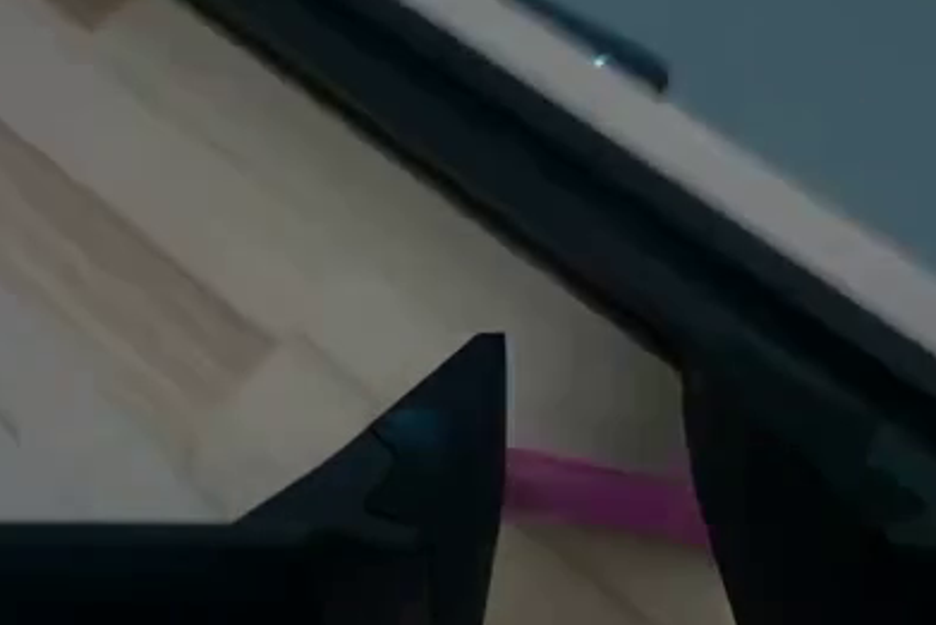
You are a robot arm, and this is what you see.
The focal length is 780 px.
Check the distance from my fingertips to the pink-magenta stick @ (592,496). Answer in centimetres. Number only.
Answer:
2.8
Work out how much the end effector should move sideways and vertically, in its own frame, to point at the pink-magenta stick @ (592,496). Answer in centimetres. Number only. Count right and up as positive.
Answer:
0.1, -2.7
